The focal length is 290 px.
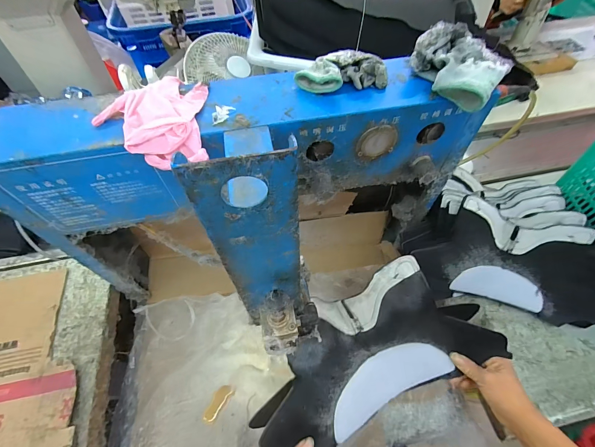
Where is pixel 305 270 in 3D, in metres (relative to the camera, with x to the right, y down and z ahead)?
(0.010, 0.057, 0.356)

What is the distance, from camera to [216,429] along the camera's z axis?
557 mm

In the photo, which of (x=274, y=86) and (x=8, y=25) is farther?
(x=8, y=25)

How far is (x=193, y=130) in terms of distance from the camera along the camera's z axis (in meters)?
0.340

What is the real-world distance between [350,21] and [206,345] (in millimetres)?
702

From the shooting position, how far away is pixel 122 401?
1.921ft

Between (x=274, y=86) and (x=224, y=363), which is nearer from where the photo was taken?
(x=274, y=86)

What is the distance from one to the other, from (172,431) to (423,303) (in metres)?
0.526

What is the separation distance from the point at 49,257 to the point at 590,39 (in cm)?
196.0

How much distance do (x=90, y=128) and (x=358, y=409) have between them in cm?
52.0

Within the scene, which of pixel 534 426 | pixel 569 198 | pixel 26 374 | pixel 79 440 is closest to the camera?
pixel 534 426

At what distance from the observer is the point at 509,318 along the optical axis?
590mm

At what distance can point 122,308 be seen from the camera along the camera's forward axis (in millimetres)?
761

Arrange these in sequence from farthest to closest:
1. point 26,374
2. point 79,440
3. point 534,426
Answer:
point 26,374 → point 79,440 → point 534,426

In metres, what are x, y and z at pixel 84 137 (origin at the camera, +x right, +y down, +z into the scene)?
(-0.252, -0.101, 0.343)

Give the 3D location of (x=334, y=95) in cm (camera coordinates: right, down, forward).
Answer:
(4.9, -17.1, 38.6)

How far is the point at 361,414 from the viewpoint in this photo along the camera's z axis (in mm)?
417

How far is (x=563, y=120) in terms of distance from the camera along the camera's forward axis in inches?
36.07

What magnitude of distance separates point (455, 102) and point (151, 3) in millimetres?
770

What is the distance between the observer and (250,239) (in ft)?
0.637

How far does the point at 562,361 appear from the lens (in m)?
0.547

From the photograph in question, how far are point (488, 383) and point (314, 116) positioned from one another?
42.4 cm
